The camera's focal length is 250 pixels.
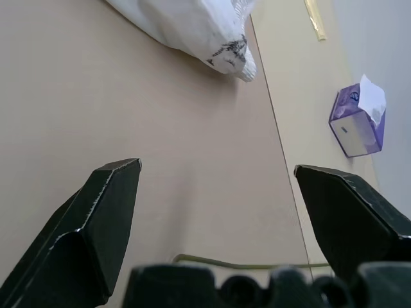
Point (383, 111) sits 0.466 metres from the camera.
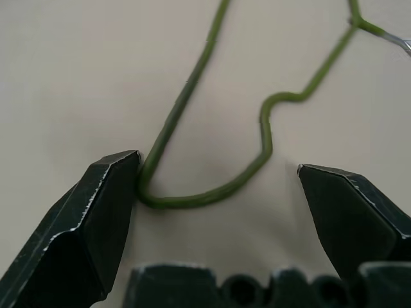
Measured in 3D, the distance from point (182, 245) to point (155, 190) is 0.022 metres.
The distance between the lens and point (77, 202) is 0.061 metres.
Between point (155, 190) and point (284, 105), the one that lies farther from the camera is point (284, 105).
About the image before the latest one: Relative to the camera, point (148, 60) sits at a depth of 0.202 metres.
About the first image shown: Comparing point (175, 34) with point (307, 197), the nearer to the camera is point (307, 197).
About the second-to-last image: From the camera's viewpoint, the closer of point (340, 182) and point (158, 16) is point (340, 182).
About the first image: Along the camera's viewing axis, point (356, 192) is 0.067 metres out.
